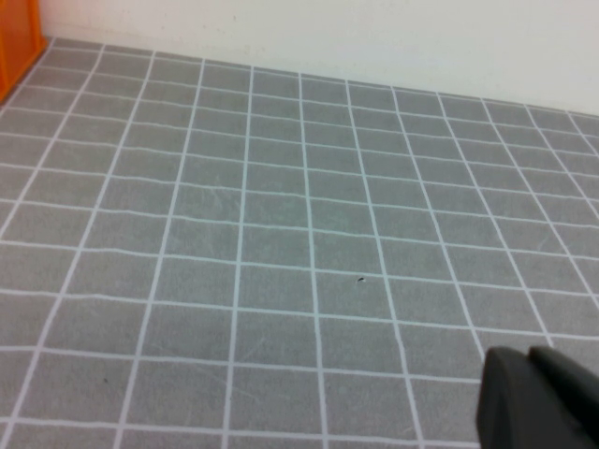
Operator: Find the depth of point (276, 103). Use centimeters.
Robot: Looks like 54.7 cm.
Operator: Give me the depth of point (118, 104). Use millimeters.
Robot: Roughly 496 mm.
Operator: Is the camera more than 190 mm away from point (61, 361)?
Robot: yes
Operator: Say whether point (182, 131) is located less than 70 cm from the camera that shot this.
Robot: yes
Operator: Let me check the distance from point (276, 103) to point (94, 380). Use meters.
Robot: Around 0.334 m, point to point.
